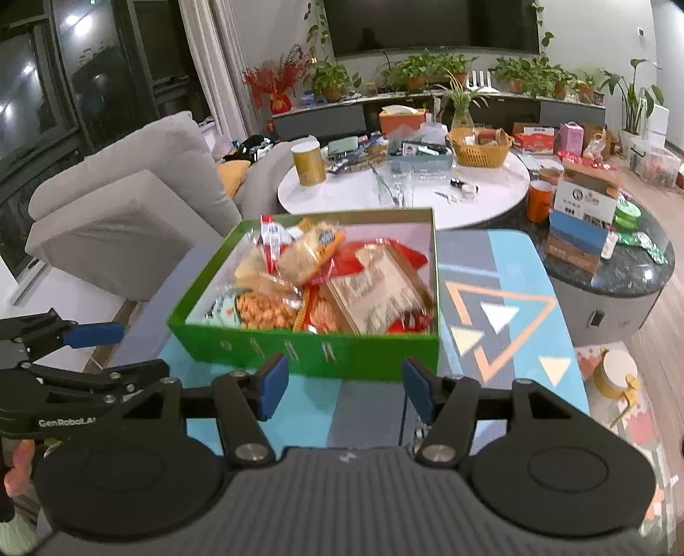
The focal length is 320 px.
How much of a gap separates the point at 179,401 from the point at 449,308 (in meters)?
0.314

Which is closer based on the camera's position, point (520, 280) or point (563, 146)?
point (520, 280)

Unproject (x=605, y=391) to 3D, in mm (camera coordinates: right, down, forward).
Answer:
(539, 225, 466)

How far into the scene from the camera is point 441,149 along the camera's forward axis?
0.820 m

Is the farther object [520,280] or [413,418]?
[520,280]

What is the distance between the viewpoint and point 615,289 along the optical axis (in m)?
0.519

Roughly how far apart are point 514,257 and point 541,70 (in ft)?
7.759

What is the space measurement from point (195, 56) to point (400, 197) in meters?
2.088

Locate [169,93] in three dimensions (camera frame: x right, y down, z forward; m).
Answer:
(-1.169, -1.262, 1.588)

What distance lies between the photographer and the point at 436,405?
0.086 metres

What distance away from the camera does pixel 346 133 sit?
2.185m

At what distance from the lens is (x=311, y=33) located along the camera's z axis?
1.832 meters

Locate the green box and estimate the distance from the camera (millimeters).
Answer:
(308, 352), 276 millimeters

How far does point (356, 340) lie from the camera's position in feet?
0.825

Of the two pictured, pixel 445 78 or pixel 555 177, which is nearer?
pixel 555 177

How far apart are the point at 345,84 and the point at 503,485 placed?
244.5 centimetres

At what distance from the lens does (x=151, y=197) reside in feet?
1.554

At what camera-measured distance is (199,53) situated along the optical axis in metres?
1.620
